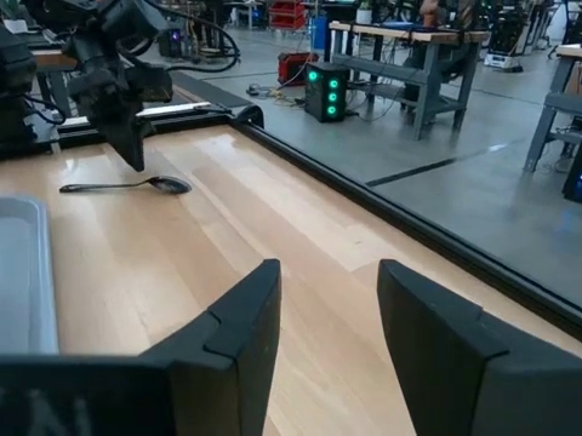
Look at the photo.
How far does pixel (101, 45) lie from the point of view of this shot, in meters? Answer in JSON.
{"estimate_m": 0.54}

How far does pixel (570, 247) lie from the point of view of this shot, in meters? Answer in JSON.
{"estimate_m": 2.01}

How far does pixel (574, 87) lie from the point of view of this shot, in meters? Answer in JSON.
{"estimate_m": 2.92}

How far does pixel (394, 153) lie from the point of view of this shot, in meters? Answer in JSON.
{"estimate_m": 3.13}

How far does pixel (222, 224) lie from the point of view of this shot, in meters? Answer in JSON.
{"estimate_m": 0.45}

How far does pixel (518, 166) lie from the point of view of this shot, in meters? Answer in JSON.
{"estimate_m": 2.98}

